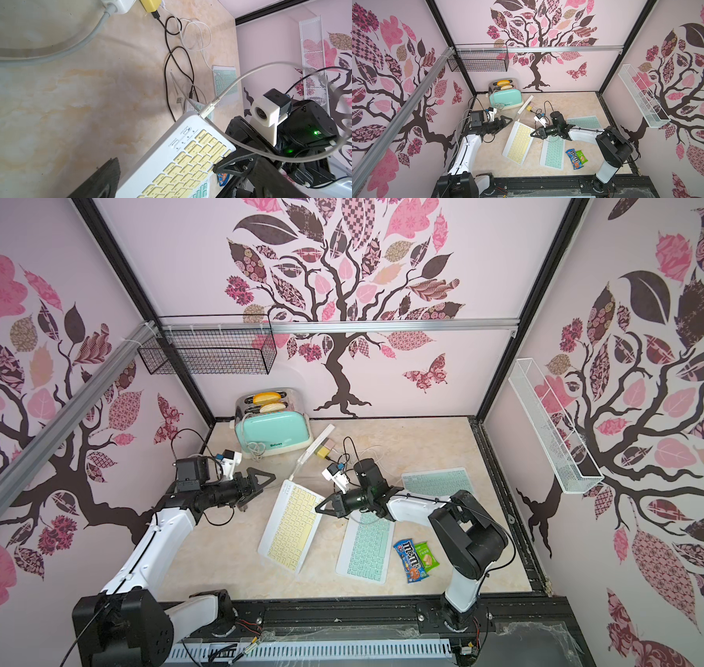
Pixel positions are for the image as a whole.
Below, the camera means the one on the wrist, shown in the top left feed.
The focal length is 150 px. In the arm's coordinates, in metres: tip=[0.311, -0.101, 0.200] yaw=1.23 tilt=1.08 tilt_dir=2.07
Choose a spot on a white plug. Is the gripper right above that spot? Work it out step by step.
White plug: pixel (208, 110)
Spot straight below the gripper: (81, 144)
Error right in the picture ≈ 0.054 m
Error up in the picture ≈ 0.037 m
Picture right, in the arm's axes = (cos(yaw), sin(yaw)) = (cos(1.23), sin(1.23)) = (0.334, 0.942)
Picture up, in the arm's axes = (-sin(yaw), cos(yaw)) = (-0.942, 0.334)
Move = error right * picture right + error up * picture up = 0.054 * (0.334, 0.942) + 0.037 * (-0.942, 0.334) = (-0.017, 0.063) m
Goal = tip + move = (0.311, -0.101) + (-0.017, 0.063) = (0.294, -0.038) m
Distance to move = sqrt((-0.017)^2 + 0.063^2) = 0.065 m
Lined up (within 0.02 m)? 0.065 >= 0.02, so no
